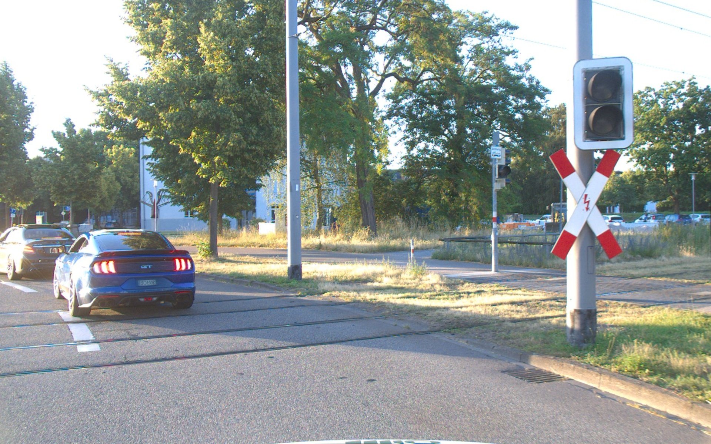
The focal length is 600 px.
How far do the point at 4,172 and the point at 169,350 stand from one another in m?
28.9

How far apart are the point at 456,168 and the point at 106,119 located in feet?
69.1

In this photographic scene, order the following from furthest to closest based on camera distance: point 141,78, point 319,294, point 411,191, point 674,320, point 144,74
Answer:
point 411,191
point 144,74
point 141,78
point 319,294
point 674,320

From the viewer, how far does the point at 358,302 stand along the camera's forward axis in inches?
434

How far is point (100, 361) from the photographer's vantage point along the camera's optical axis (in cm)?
662

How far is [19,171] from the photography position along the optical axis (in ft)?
105

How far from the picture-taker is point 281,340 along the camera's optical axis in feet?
25.1

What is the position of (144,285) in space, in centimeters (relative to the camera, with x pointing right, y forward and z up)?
(-329, 908, -96)

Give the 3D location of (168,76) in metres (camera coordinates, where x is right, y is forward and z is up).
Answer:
(-5.60, 17.36, 3.92)

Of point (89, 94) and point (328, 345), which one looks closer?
point (328, 345)

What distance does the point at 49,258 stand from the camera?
15.4 m

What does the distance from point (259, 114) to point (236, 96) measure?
4.33 ft

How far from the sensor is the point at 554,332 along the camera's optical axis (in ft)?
25.9

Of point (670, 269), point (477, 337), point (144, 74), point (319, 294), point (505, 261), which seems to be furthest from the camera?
point (144, 74)

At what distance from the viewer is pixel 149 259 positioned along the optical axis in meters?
9.13

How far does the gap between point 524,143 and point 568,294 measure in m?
23.0

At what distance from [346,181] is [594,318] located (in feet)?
94.1

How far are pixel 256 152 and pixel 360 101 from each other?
230 inches

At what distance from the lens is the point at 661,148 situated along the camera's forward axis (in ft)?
218

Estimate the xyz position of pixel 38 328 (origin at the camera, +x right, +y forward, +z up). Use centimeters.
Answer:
(-464, 859, -151)

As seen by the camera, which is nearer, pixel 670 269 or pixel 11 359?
pixel 11 359

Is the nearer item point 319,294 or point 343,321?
point 343,321

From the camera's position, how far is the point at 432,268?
17.9m
